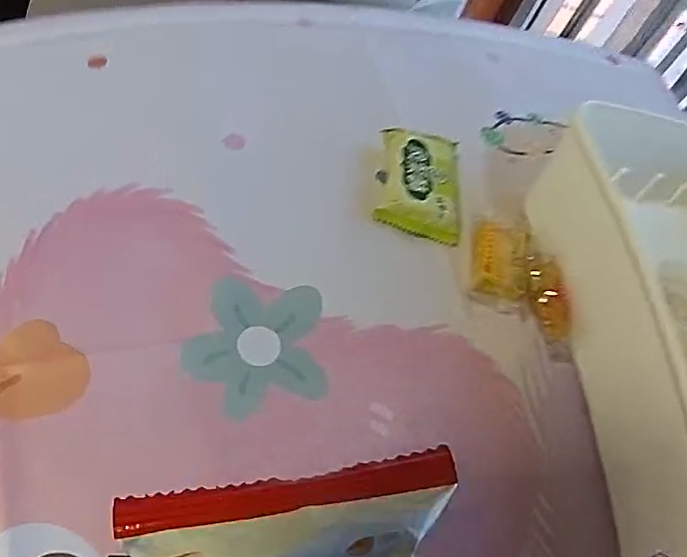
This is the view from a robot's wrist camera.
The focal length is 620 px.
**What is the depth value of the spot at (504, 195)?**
0.394 m.

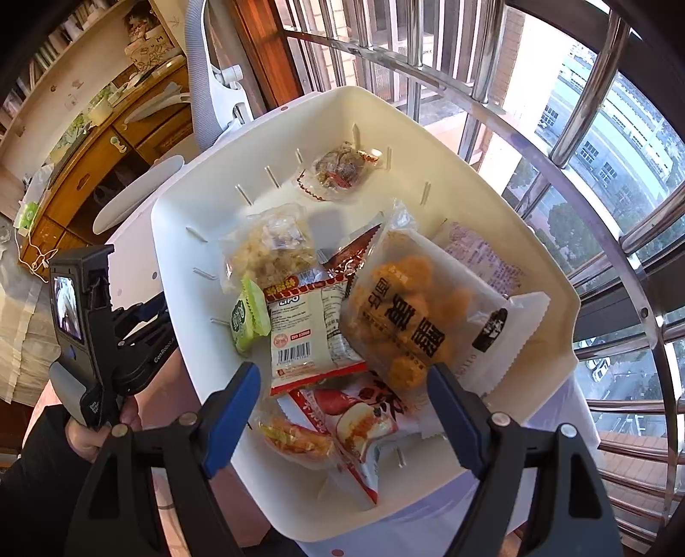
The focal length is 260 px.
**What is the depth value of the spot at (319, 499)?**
0.158 m.

